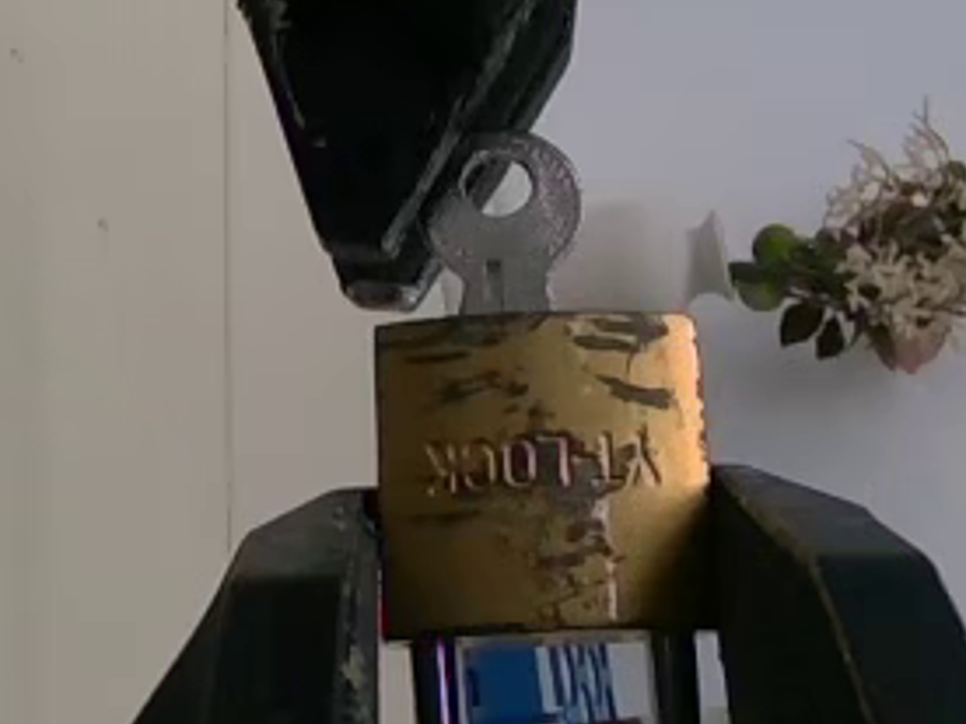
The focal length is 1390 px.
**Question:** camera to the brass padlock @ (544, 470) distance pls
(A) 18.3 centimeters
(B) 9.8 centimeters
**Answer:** (B)

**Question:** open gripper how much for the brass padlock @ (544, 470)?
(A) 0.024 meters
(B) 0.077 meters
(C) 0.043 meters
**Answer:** (A)

